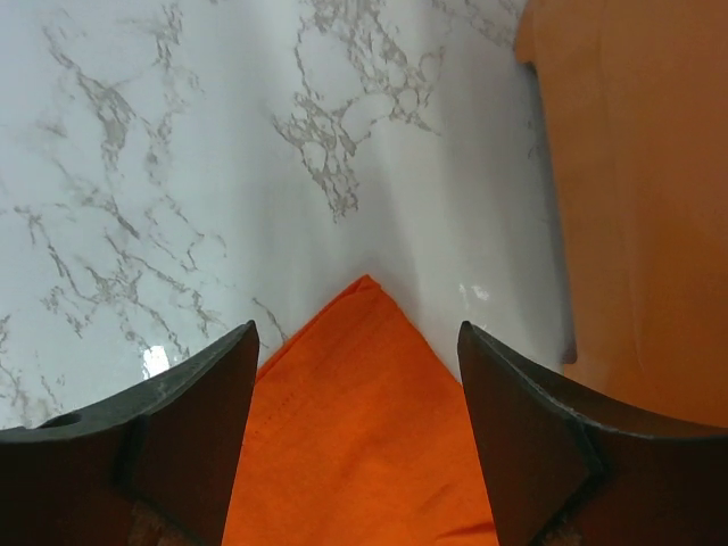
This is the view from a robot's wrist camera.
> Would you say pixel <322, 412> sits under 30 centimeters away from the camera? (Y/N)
Y
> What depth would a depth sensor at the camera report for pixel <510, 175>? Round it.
Approximately 19 centimeters
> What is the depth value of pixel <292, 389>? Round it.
Approximately 18 centimeters
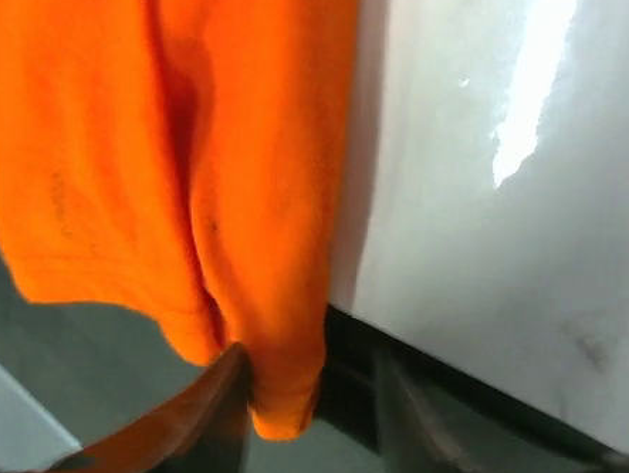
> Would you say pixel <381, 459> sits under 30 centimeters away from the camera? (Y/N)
Y
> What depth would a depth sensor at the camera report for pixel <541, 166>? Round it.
Approximately 9 centimeters
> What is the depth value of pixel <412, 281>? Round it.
Approximately 11 centimeters
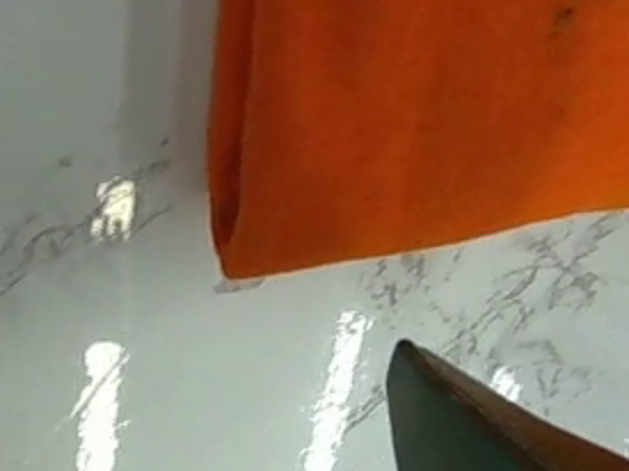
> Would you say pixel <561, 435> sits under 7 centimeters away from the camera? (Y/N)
N
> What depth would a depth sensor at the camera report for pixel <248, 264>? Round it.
Approximately 15 centimeters
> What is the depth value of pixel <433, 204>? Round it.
Approximately 16 centimeters
